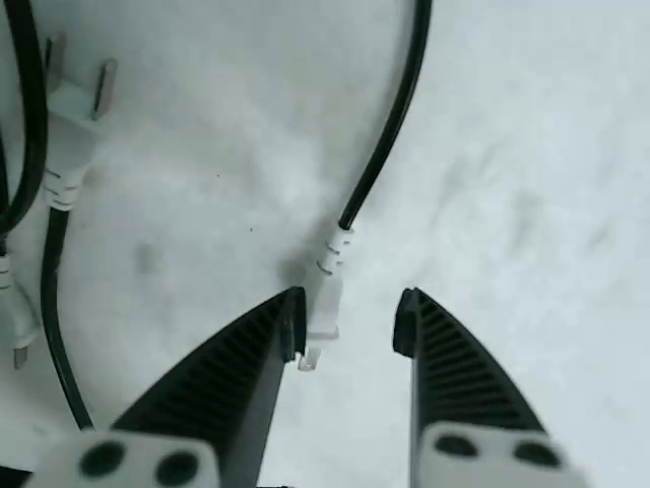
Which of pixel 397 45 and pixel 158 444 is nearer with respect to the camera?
pixel 158 444

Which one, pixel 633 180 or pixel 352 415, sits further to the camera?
pixel 352 415

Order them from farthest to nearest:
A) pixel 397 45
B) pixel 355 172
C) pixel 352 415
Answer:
pixel 352 415, pixel 355 172, pixel 397 45

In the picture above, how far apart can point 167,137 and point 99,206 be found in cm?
3.6

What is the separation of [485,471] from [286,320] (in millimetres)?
61

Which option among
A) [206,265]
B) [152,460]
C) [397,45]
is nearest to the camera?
[152,460]

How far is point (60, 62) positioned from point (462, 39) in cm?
10.0

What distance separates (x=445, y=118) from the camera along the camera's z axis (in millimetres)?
117

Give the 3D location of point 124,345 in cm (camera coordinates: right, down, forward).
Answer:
(-8.4, 4.0, 18.4)

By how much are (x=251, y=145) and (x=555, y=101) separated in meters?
0.078

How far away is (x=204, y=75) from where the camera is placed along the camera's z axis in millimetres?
116

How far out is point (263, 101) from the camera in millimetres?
118

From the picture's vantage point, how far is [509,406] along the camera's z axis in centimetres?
8.7

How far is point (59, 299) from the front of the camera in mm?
172

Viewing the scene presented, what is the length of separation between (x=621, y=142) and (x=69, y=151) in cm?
14.8

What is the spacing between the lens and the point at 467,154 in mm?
122

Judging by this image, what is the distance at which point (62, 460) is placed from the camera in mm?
72

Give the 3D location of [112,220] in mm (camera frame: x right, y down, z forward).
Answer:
(-70, -8, 146)

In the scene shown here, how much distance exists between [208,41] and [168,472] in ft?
0.306

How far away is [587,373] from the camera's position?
0.170 metres

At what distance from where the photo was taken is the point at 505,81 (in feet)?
0.361

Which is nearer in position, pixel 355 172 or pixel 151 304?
pixel 355 172

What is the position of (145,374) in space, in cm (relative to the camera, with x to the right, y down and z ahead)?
(-8.0, 5.5, 19.5)
